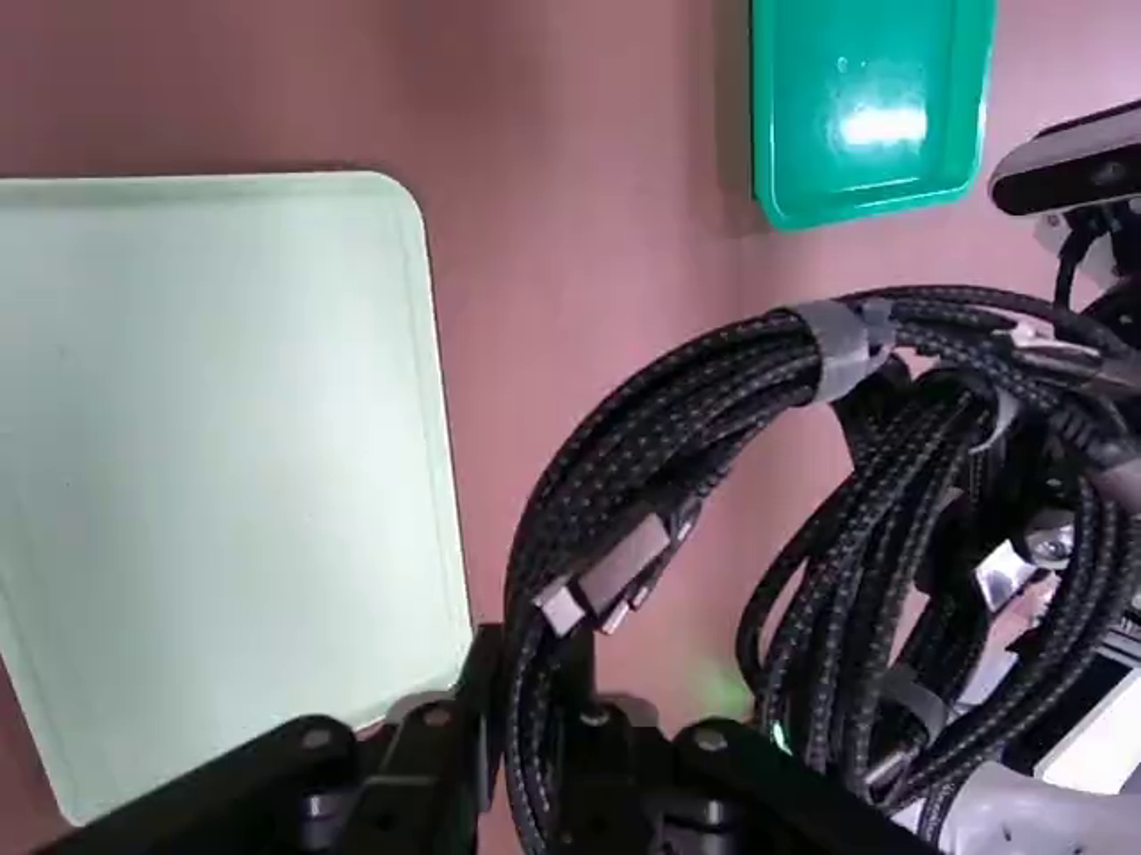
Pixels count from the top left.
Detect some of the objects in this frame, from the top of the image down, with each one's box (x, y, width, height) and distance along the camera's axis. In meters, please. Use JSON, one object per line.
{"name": "green plastic container", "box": [752, 0, 243, 230], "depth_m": 0.580}
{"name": "pale green tray", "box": [0, 173, 471, 650], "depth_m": 0.419}

